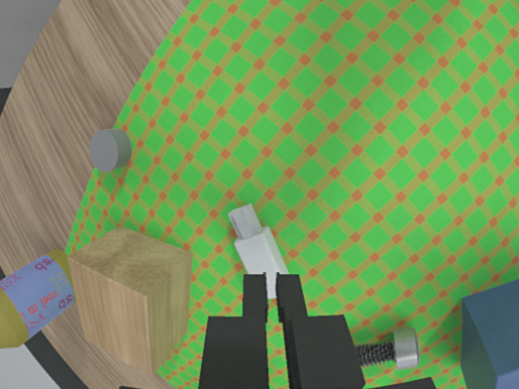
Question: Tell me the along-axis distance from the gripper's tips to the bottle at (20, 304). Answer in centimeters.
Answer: The bottle at (20, 304): 2.2 cm.

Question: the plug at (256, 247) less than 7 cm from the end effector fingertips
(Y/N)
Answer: Y

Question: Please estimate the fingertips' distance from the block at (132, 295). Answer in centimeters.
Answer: About 7.0 cm straight-line.

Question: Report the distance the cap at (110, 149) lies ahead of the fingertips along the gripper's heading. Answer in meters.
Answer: 0.061 m from the fingertips.

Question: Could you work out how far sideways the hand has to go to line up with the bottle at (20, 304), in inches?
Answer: Estimate: 7.4 in to the left.

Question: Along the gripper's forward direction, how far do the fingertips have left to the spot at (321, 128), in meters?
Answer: The spot at (321, 128) is 0.038 m ahead.

